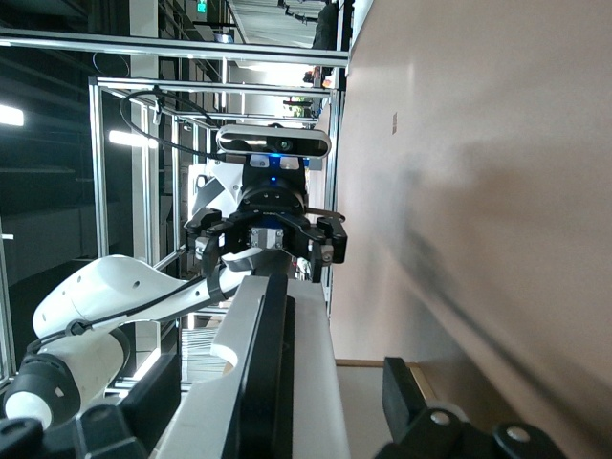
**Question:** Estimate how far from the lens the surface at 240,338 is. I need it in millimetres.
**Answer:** ~216 mm

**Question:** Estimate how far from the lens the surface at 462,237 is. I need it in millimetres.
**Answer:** ~312 mm

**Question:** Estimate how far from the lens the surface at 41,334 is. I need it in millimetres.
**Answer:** ~521 mm

